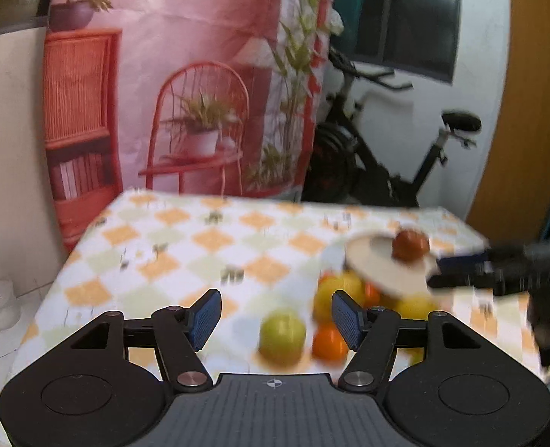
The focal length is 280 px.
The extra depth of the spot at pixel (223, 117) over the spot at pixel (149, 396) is 37 inches.
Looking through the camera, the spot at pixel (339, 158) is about 60 inches away.
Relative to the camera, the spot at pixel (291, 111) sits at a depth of 50 inches.
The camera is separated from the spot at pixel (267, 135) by 48 inches.
